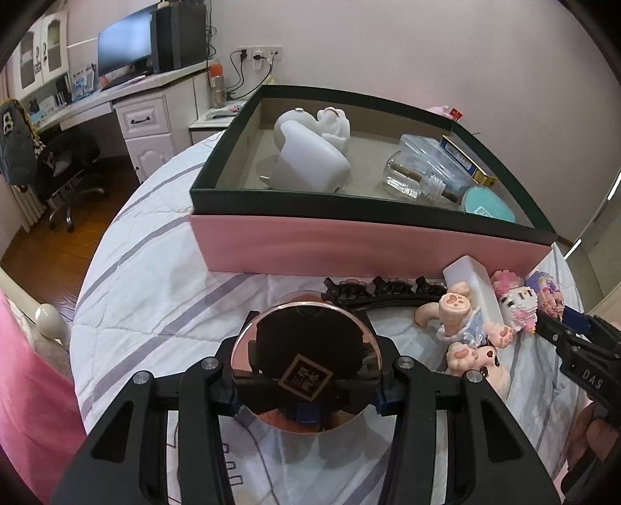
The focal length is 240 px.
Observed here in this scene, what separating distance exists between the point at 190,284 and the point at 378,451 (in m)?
0.136

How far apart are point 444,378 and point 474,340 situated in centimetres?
3.7

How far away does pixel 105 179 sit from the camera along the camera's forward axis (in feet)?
4.379

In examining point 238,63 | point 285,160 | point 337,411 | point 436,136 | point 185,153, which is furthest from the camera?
point 238,63

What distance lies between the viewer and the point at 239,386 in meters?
0.070

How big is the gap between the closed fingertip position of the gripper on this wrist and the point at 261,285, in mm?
31

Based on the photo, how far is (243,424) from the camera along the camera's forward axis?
86 millimetres

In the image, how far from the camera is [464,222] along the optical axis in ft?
0.362

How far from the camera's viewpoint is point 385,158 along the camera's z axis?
0.804ft

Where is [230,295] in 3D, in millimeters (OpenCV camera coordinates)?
(-41, 22, 128)

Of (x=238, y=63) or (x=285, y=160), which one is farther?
(x=238, y=63)

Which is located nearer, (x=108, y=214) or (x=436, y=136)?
(x=436, y=136)

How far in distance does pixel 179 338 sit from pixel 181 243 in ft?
0.218

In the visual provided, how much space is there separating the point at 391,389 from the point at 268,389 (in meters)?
0.041

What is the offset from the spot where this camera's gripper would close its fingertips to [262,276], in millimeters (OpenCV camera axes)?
(-25, -23, 8)

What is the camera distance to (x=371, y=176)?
0.705 feet

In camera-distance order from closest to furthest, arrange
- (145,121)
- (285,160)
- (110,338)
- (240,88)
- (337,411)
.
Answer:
(337,411), (110,338), (285,160), (145,121), (240,88)

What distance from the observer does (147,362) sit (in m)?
0.096

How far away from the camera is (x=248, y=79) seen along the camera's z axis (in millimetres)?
1029

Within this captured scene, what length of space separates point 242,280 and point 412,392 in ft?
0.350

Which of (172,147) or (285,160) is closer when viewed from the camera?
(285,160)

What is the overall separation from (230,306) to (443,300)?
0.110 metres

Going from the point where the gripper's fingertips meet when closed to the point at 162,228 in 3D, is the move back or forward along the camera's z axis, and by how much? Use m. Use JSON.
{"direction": "forward", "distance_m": 0.022}

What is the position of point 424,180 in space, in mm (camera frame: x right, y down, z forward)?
(107, -68, 189)

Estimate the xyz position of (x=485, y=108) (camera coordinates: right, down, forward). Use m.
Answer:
(1.114, -0.906, 0.943)

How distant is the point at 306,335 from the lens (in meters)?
0.074

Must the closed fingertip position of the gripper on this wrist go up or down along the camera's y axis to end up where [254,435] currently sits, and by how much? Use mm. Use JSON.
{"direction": "down", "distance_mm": 45}
